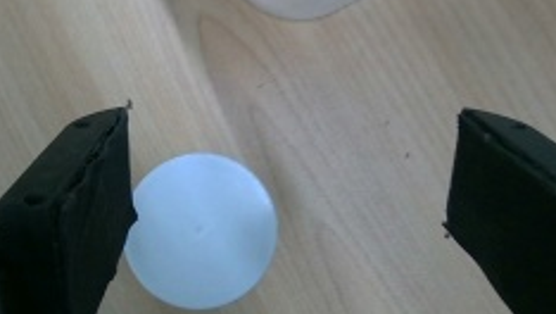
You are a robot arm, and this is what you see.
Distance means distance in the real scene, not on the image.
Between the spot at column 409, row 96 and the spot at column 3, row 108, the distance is 15 cm.
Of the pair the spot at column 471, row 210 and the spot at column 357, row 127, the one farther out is the spot at column 357, row 127.
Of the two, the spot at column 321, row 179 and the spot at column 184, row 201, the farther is the spot at column 321, row 179.
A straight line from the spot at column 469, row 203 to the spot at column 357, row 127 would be 10 cm long.
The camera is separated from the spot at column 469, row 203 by 10 cm.
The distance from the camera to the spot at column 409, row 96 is 20 cm.
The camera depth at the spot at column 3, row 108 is 18 cm.
